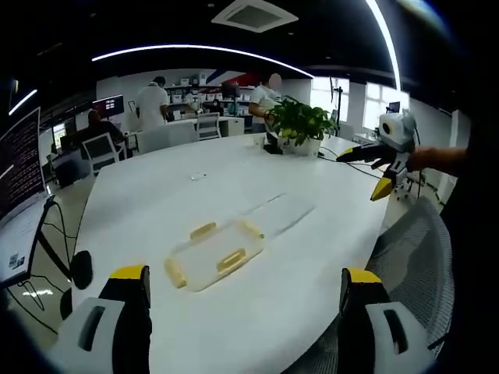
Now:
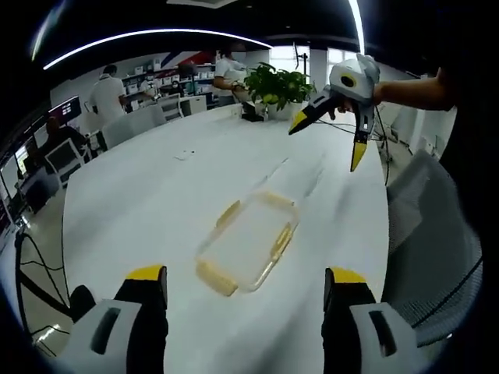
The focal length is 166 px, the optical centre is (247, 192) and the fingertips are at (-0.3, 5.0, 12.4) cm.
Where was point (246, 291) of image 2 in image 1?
[192, 290]
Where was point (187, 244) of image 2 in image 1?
[167, 245]
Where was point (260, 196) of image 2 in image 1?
[239, 224]
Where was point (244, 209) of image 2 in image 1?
[219, 232]
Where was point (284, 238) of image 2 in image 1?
[233, 259]
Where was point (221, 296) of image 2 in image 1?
[173, 286]
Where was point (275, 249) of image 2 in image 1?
[222, 266]
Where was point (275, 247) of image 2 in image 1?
[222, 264]
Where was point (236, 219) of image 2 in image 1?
[211, 237]
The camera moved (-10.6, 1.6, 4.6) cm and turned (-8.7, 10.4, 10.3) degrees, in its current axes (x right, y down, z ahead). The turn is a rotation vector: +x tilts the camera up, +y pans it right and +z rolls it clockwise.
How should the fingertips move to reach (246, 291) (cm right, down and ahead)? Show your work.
In image 1: (192, 290)
Lens distortion: too large to triangulate
Estimated depth ≈ 18.7 cm
Right of the camera ≈ -0.1 cm
Down from the camera ≈ 12.7 cm
From the fingertips = (right, down, depth) - fingertips = (-0.1, 12.7, 18.7) - (-0.3, 5.0, 12.4) = (0.2, 7.7, 6.3) cm
Between the fingers? no
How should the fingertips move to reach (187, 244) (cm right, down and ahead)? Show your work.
In image 1: (167, 245)
Lens distortion: too large to triangulate
Estimated depth ≈ 24.5 cm
Right of the camera ≈ -9.6 cm
Down from the camera ≈ 8.3 cm
From the fingertips = (right, down, depth) - fingertips = (-9.6, 8.3, 24.5) - (-0.3, 5.0, 12.4) = (-9.3, 3.3, 12.1) cm
Between the fingers? no
